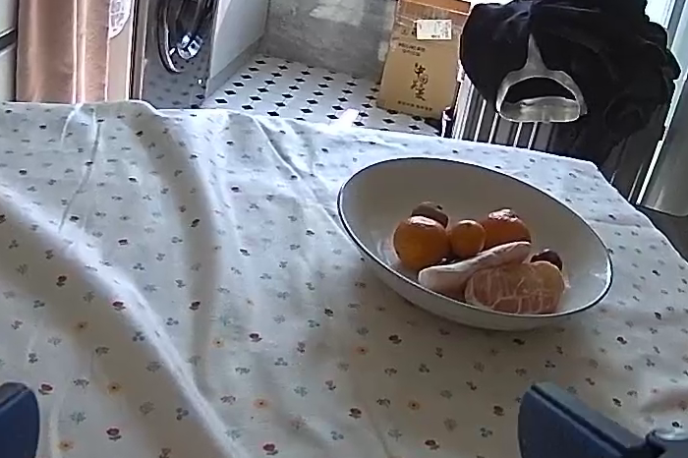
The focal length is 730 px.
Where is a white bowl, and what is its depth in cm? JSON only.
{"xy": [379, 196], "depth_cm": 55.2}
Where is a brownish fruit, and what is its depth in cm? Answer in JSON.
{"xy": [418, 240], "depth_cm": 49.6}
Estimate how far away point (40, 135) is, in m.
0.612
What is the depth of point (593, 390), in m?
0.431
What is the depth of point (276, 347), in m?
0.425
